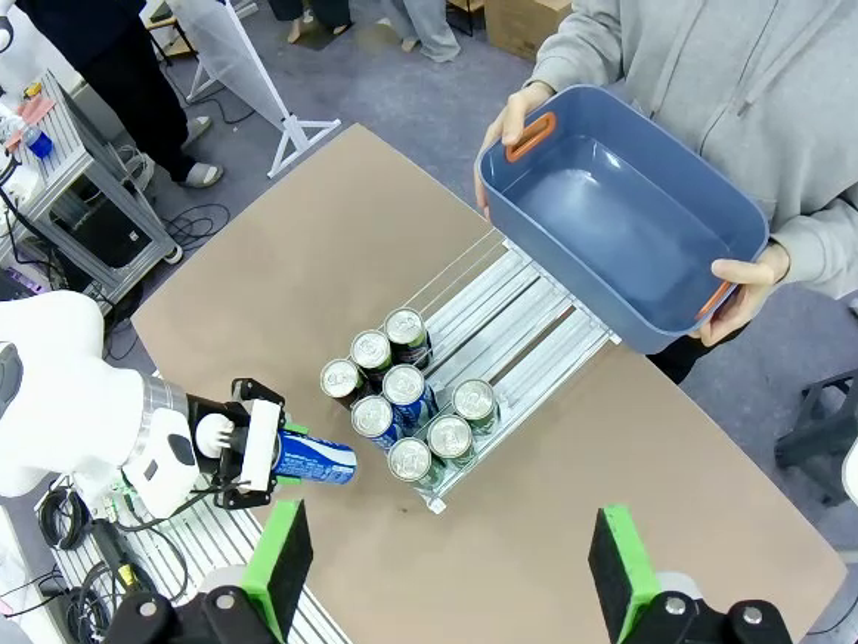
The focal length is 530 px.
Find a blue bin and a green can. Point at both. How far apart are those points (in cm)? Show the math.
Blue bin: at (622, 213), depth ~ 61.8 cm
Green can: at (448, 434), depth ~ 61.4 cm
Offset in the image plane ~ 34.7 cm
Depth offset = 61.8 - 61.4 = 0.4 cm
Straight-line distance = sqrt(offset in the image plane**2 + depth offset**2) = sqrt(34.7**2 + 0.4**2) = 34.7 cm
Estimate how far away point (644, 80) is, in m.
0.571
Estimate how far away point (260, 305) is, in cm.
87.5
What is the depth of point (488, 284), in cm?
82.0
